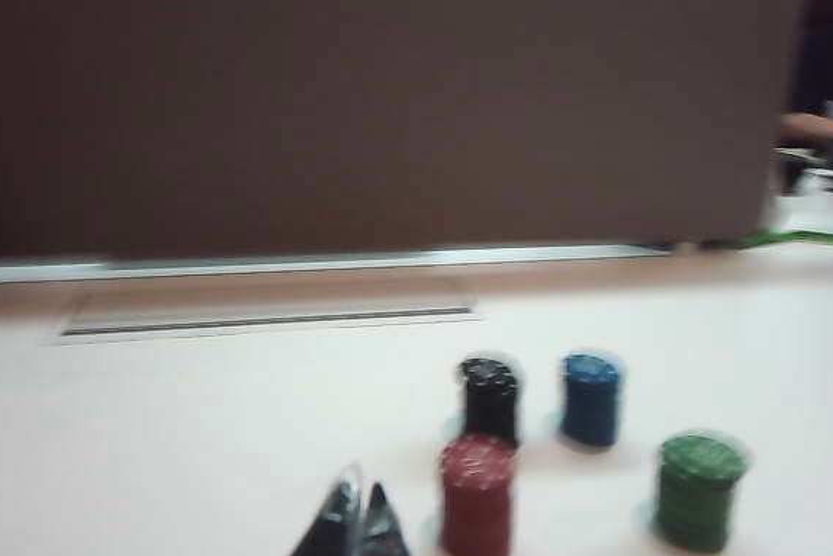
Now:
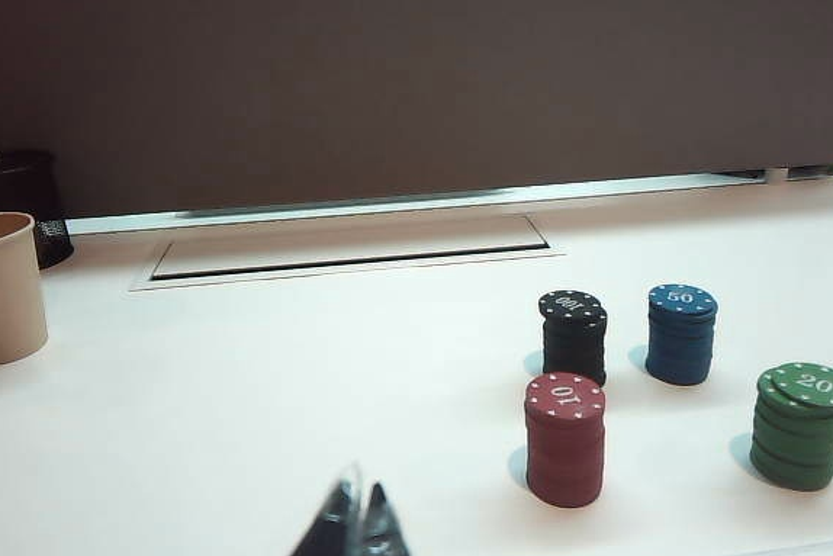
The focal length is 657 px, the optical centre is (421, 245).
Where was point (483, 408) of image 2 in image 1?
[400, 474]
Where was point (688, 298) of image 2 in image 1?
[594, 370]
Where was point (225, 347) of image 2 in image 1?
[138, 408]
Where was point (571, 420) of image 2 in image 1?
[476, 491]
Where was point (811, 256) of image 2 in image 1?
[713, 327]
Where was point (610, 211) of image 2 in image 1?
[532, 276]
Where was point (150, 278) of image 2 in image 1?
[63, 332]
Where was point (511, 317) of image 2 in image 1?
[431, 380]
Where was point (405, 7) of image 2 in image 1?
[341, 75]
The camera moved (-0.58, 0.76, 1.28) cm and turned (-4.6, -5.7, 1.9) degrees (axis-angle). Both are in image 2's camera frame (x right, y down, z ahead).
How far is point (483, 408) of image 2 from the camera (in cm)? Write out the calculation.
Match in image 1: (400, 474)
Lens distortion: small
Corrected for the turn = (400, 474) rotated by (4.6, 5.7, -1.9) degrees = (472, 416)
Disparity in x = 472 − 483 = -11 px
Pixels from centre = 472 − 421 = 51 px
Depth = (focal length × move right − pixels from centre × move ahead) / disparity = (657 × (-0.58) − 51 × 1.28) / (-11) = (-381.06 − 65.28) / (-11) = -446.34 / (-11) = 40.6 cm
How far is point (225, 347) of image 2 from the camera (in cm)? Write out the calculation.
Match in image 1: (138, 408)
Lens distortion: small
Corrected for the turn = (138, 408) rotated by (4.6, 5.7, -1.9) degrees = (221, 356)
Disparity in y = 356 − 347 = 9 px, too small to triangulate
Depth ≈ 48.1 cm
